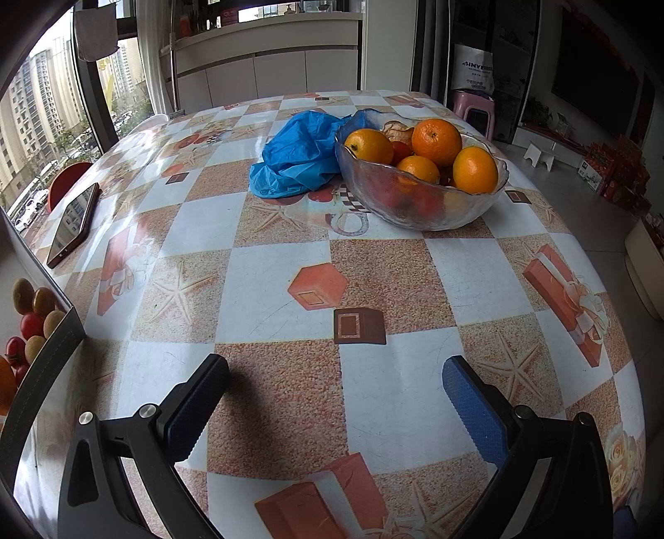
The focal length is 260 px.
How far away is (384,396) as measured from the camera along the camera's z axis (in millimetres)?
106

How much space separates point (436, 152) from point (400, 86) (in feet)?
4.45

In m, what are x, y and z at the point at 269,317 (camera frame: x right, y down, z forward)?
(-0.034, 0.018, 0.129)

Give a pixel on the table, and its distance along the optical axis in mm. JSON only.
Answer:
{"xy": [270, 290], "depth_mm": 140}

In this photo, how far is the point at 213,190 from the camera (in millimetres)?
203

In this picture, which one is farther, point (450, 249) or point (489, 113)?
point (489, 113)

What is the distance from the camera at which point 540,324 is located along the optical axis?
0.399 feet

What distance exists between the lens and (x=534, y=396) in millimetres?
97

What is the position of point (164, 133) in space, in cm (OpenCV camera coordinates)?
(-32.9, -29.0, 34.8)

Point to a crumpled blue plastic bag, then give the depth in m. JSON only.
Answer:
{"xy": [299, 158], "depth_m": 0.180}

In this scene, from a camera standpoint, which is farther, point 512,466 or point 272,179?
point 272,179

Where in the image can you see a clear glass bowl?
(419,199)

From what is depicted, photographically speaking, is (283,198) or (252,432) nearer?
(252,432)

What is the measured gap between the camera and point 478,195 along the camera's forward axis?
122 millimetres

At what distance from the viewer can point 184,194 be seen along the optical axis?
0.20 meters

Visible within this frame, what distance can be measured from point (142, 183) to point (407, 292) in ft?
1.04

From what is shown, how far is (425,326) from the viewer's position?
126 mm

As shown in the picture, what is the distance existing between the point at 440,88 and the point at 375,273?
1.50m

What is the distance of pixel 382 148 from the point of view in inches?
5.87

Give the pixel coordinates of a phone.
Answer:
(73, 224)

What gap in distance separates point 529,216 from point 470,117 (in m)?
1.52
